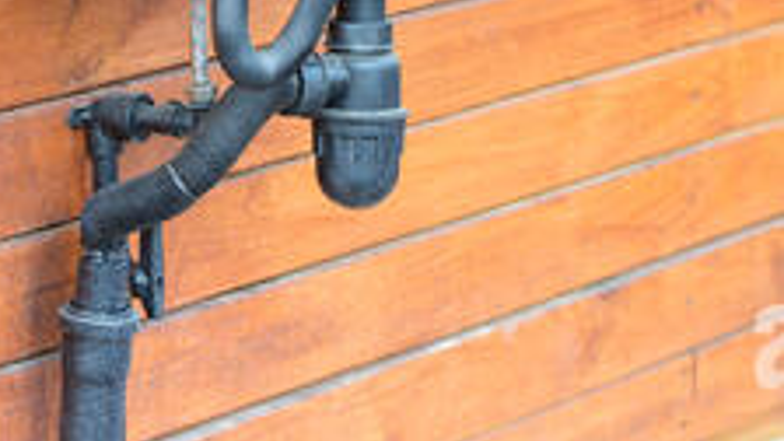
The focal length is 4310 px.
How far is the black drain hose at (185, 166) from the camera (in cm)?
368.7
